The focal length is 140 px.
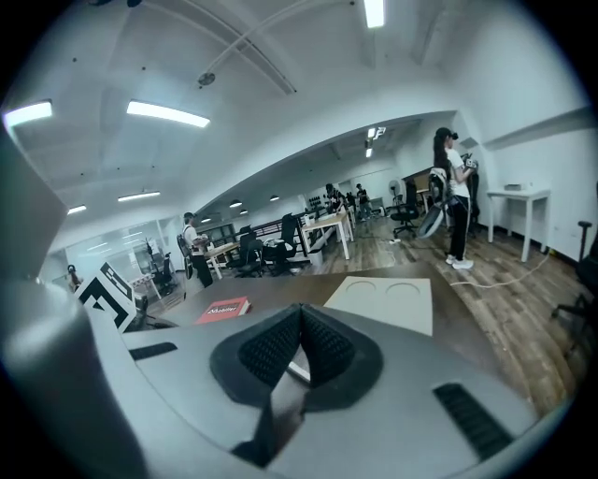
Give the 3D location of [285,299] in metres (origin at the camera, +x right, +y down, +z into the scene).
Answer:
(-0.054, 0.226, 0.480)

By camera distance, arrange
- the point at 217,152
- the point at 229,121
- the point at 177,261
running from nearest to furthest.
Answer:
the point at 229,121 < the point at 217,152 < the point at 177,261

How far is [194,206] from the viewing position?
4122 millimetres

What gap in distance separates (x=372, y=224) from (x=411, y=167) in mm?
2619

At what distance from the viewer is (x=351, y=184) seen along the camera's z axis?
558.1cm

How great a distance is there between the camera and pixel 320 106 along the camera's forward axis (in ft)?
6.289

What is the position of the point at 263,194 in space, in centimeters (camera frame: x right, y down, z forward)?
(-143.5, -168.4, 533.6)

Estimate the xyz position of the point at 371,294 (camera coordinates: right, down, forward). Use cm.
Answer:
(17.2, 13.9, 30.8)

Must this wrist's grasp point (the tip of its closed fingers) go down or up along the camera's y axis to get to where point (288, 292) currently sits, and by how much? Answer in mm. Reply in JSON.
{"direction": "down", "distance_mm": 163}

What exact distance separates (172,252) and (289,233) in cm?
525.6

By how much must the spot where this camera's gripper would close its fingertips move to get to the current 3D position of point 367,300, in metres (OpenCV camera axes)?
(0.162, 0.095, 0.186)

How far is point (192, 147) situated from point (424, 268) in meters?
4.917

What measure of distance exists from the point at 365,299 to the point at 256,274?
2.830 m

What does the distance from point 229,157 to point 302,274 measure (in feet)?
10.358

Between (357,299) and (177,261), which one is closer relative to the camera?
(357,299)

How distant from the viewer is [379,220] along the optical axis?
14.940ft

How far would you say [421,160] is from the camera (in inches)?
125.85

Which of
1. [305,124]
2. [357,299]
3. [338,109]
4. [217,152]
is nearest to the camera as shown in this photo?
[357,299]

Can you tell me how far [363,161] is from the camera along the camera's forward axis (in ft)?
17.202

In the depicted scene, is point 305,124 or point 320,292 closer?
point 320,292

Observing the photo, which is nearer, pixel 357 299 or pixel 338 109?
pixel 357 299

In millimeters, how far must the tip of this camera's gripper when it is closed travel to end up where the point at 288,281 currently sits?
541

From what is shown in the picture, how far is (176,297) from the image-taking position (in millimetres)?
2862

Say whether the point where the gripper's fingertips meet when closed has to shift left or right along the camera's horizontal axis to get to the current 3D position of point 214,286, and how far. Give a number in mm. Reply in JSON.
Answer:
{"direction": "left", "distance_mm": 536}

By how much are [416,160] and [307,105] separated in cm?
396.1

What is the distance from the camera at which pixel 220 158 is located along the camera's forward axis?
303.3 cm

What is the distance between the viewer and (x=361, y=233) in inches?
149.07
